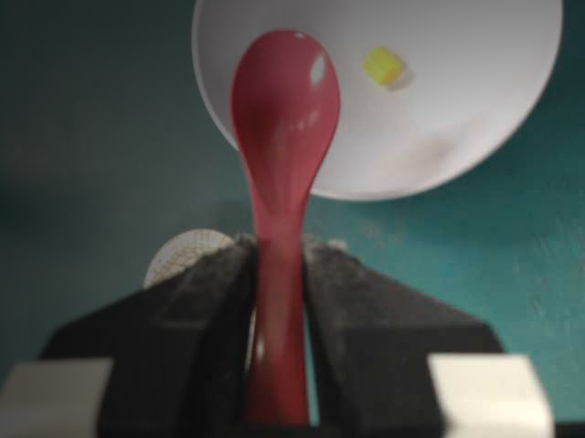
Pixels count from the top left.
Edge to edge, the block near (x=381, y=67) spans 1.8 centimeters.
